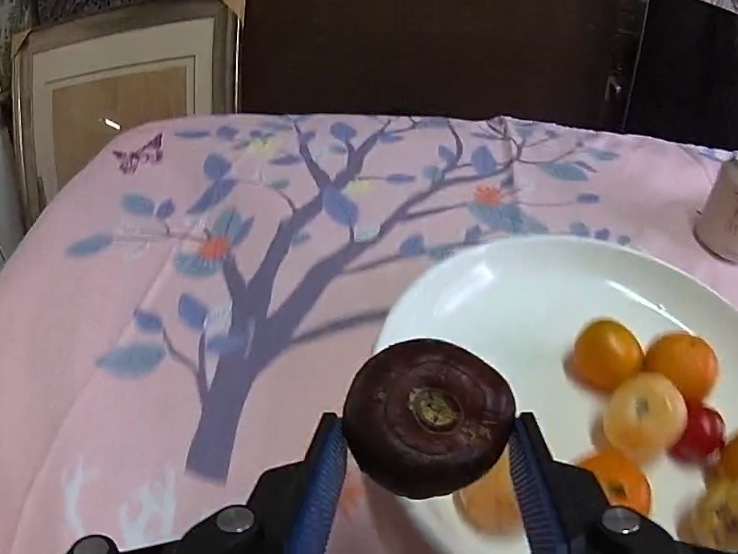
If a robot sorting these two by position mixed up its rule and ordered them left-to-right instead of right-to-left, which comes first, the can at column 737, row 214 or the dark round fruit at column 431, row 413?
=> The dark round fruit
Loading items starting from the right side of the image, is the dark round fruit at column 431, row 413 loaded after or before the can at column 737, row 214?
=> After
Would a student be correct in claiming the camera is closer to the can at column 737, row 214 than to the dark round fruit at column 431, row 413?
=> No
